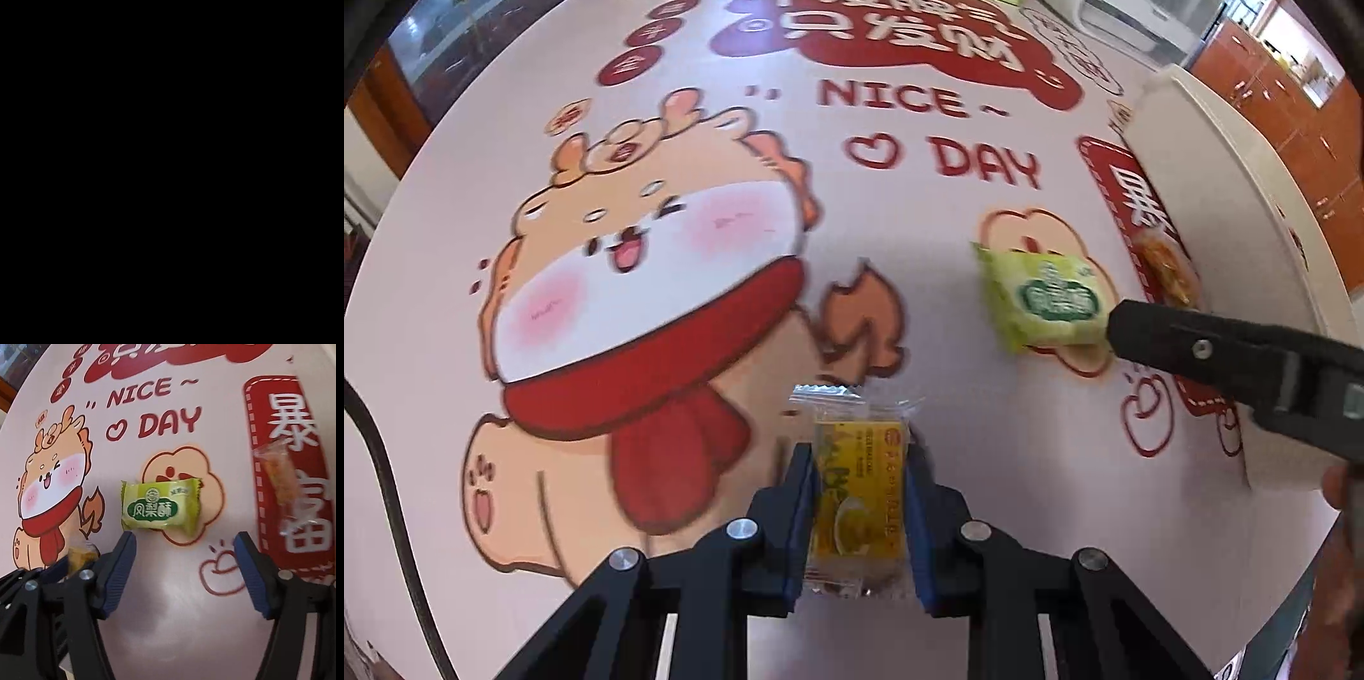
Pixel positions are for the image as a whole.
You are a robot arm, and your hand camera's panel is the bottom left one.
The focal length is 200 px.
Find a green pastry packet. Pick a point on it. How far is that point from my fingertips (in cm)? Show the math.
Where the fingertips would meet: pixel (186, 537), depth ~ 12.9 cm
Green pastry packet: pixel (160, 507), depth ~ 15.7 cm
Forward = object depth - fingertip depth = 15.7 - 12.9 = 2.8 cm
Right of the fingertips ~ -2.1 cm
Down from the fingertips ~ -1.7 cm
Distance = sqrt(forward**2 + right**2 + down**2) = sqrt(2.8**2 + (-2.1)**2 + (-1.7)**2) = 3.9 cm
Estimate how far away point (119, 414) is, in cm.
22.5
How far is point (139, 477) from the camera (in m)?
0.191
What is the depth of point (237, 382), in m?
0.195
